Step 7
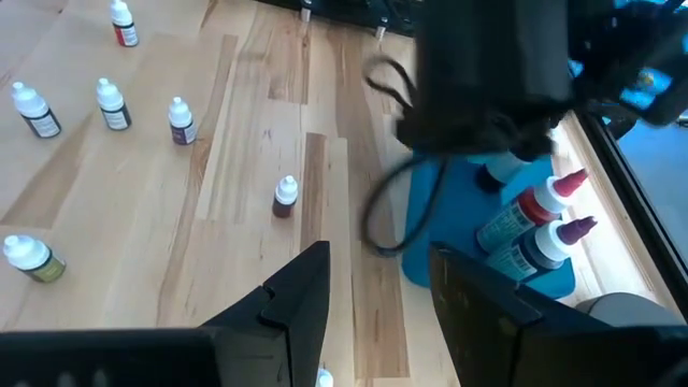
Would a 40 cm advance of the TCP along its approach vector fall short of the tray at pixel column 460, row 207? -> No.
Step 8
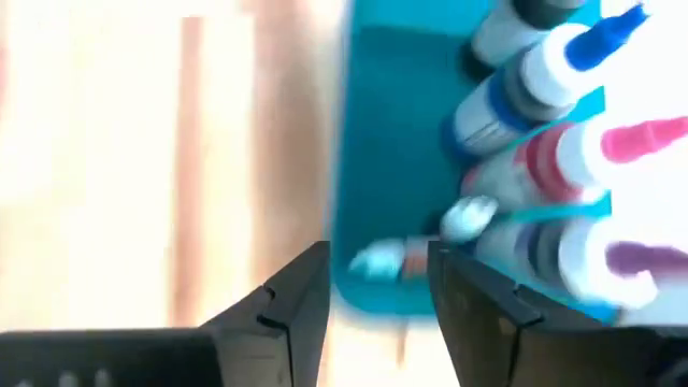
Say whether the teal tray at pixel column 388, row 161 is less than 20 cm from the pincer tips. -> Yes.
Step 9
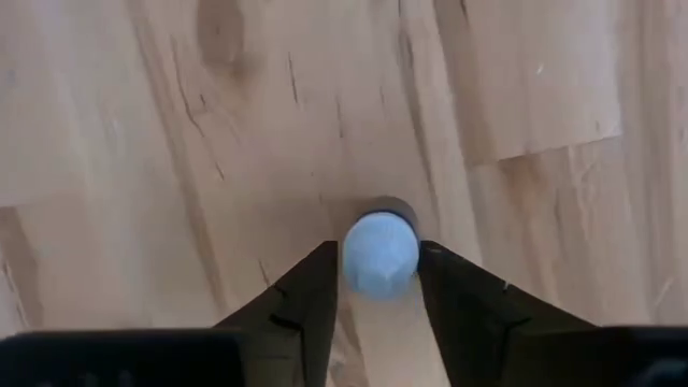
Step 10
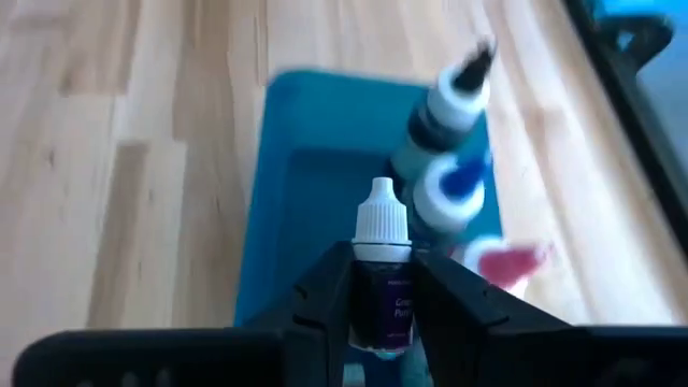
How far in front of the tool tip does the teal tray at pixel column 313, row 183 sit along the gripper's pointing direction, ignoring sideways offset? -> Roughly 13.0 cm.
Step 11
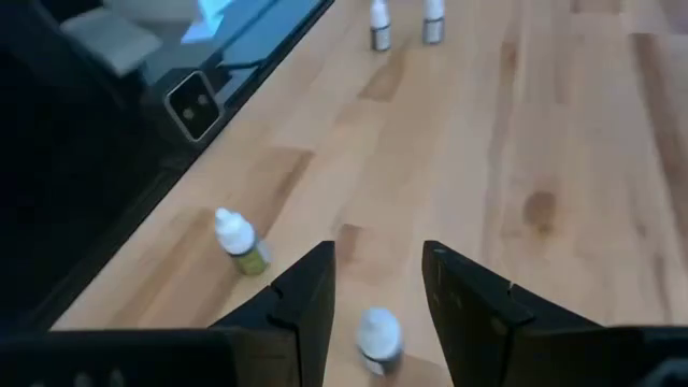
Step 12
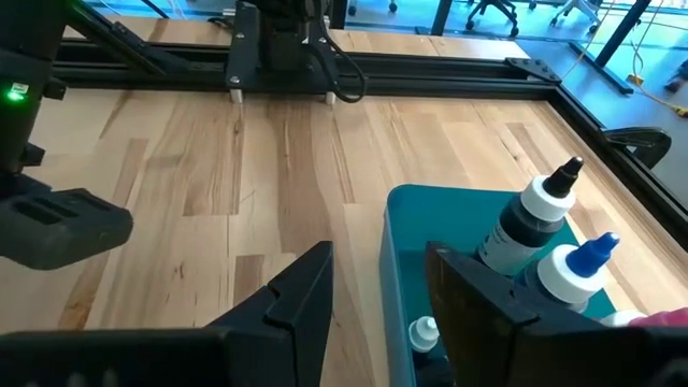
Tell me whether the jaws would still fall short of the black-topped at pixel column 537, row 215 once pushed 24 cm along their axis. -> No.
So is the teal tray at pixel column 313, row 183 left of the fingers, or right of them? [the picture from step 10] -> Left.
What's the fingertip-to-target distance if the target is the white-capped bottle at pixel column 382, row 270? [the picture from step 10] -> Roughly 1.9 cm.
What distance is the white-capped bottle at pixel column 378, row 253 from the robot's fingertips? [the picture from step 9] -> Roughly 1.6 cm.
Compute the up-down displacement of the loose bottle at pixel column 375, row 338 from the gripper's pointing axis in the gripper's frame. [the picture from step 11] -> Down by 4.4 cm.
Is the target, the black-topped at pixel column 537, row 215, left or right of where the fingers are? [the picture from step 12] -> Right.
